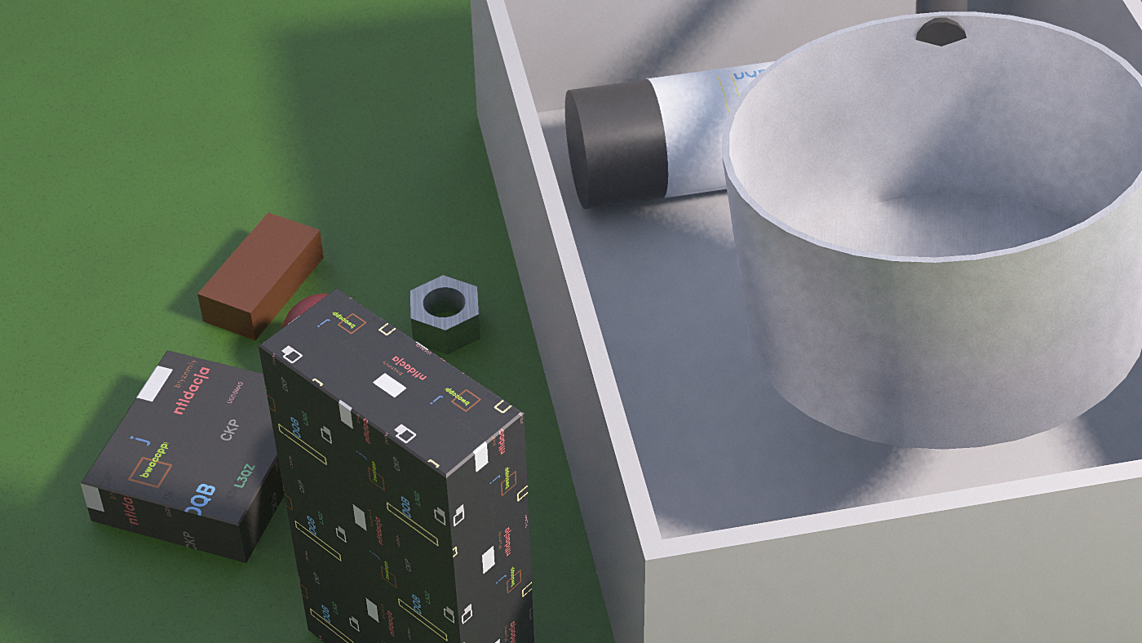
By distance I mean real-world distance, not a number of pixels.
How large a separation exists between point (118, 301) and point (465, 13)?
278mm

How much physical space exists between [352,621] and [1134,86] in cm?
37.7

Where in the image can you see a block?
(261, 276)

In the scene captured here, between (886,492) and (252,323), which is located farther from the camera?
(252,323)

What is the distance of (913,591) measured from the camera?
798 millimetres

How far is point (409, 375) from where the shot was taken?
2.432ft

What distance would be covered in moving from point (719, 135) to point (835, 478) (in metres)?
0.191

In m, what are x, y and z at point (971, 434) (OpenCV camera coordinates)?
(0.155, 0.044, 0.807)

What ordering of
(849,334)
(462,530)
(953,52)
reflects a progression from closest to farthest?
(462,530)
(849,334)
(953,52)

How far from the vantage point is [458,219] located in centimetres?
105.5

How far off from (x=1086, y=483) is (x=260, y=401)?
36.8cm

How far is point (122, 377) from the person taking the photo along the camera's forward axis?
98.2 cm

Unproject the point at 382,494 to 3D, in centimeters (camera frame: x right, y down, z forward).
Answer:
(-6.8, 6.2, 75.1)

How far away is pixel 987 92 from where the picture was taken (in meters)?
0.894

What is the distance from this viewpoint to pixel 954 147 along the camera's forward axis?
916 mm

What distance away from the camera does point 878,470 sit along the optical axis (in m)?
0.932

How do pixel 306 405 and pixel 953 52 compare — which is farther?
pixel 953 52

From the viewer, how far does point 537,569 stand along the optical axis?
899 millimetres
